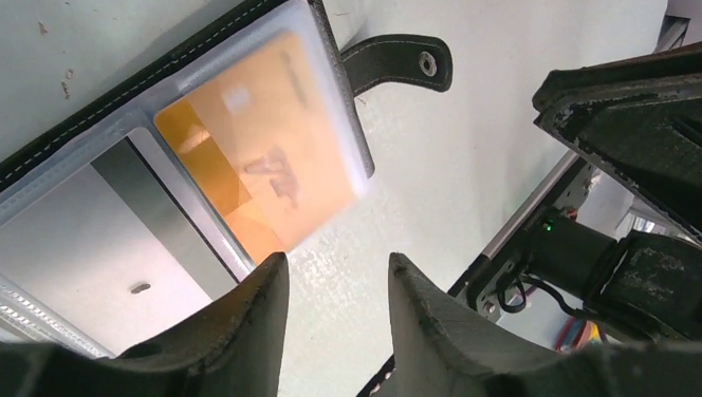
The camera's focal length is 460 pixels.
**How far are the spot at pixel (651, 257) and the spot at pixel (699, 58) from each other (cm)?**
26.1 cm.

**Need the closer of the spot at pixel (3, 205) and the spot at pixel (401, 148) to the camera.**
The spot at pixel (3, 205).

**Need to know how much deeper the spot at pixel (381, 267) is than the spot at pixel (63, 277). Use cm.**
15.0 cm.

